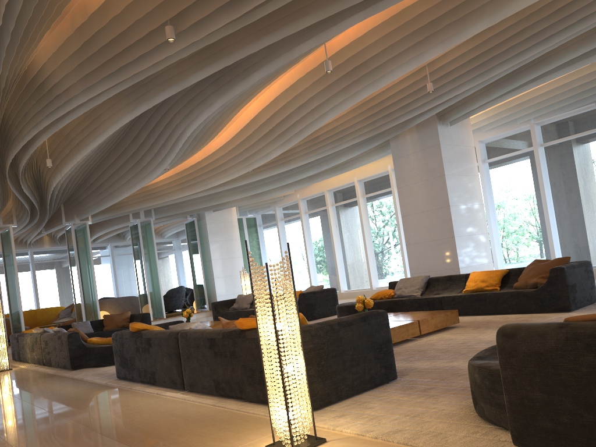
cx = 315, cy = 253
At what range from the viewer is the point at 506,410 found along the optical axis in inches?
92.7

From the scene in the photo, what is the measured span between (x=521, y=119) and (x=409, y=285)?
5350 mm

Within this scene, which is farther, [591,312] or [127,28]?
[591,312]

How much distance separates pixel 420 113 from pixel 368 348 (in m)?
6.93

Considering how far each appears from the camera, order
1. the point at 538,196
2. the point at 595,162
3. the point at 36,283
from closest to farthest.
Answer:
the point at 595,162, the point at 538,196, the point at 36,283

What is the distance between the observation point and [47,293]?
2106 cm

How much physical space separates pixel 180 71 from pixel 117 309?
1357 cm

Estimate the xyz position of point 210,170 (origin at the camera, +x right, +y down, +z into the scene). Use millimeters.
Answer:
(-2585, -2021, 12651)

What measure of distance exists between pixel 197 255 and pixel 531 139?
36.7 ft

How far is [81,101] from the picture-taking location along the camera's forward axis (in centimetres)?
652

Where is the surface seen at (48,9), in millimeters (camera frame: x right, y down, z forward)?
(-2653, -2425, 5123)

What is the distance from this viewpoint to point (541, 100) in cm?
1073

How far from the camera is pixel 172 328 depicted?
18.1 feet

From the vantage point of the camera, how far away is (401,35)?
6561 mm

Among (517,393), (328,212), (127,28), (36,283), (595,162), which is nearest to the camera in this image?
(517,393)

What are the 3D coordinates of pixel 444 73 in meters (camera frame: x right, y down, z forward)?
(2.02, -2.83, 8.11)

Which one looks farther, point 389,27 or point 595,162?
point 595,162

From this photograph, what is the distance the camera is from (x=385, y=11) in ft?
20.9

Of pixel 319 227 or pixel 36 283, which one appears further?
pixel 36 283

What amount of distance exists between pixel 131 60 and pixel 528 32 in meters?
5.10

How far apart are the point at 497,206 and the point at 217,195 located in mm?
8093

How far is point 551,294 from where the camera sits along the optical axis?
649cm

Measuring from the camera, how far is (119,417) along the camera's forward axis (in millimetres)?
4280
